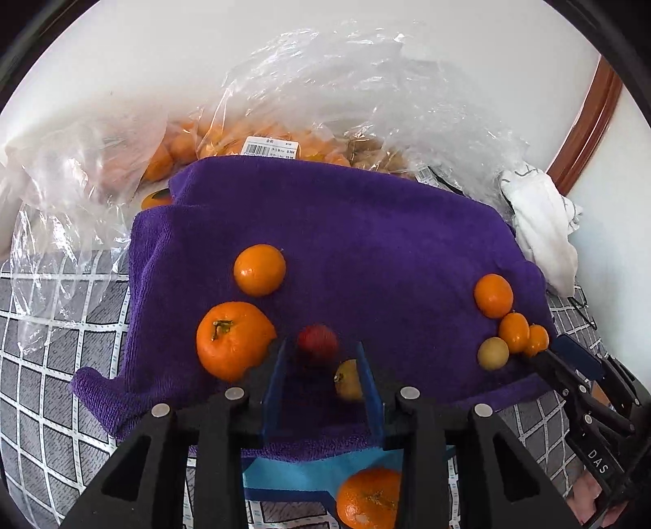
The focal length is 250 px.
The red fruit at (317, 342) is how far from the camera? Somewhere near 125 mm.
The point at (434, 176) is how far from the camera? Somewhere near 254 mm.
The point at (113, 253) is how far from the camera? Somewhere near 127 mm.
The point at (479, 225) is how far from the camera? Somewhere near 246 mm.
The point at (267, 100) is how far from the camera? Somewhere near 216 mm.
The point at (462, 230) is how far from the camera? Somewhere near 246 mm.
